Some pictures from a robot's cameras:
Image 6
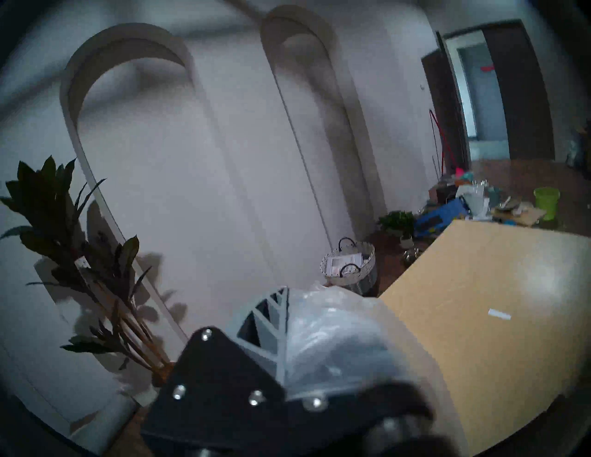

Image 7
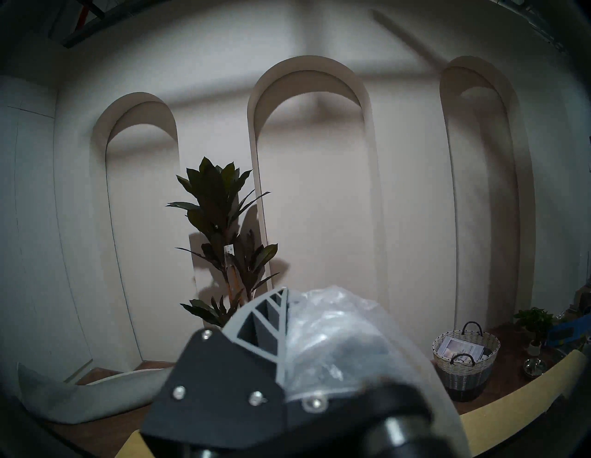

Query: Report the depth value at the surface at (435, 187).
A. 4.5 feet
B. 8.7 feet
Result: A. 4.5 feet
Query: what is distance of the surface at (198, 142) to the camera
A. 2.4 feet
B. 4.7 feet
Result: B. 4.7 feet
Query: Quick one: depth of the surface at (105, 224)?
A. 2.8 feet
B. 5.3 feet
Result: B. 5.3 feet
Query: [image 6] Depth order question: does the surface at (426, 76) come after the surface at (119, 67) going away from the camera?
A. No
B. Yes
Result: B. Yes
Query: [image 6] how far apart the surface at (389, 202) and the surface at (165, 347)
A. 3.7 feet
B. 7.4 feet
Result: B. 7.4 feet
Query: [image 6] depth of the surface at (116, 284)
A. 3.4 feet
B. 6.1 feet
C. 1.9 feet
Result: A. 3.4 feet
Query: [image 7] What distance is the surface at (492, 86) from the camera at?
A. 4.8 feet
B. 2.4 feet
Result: A. 4.8 feet
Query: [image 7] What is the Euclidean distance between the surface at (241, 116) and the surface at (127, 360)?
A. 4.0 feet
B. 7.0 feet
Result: B. 7.0 feet
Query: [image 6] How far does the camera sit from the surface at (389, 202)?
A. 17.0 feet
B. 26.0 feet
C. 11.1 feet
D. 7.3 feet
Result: D. 7.3 feet
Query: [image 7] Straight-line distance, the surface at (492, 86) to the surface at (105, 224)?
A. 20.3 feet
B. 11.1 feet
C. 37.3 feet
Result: B. 11.1 feet
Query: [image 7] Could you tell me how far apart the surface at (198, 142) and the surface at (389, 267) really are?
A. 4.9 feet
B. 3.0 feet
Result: A. 4.9 feet
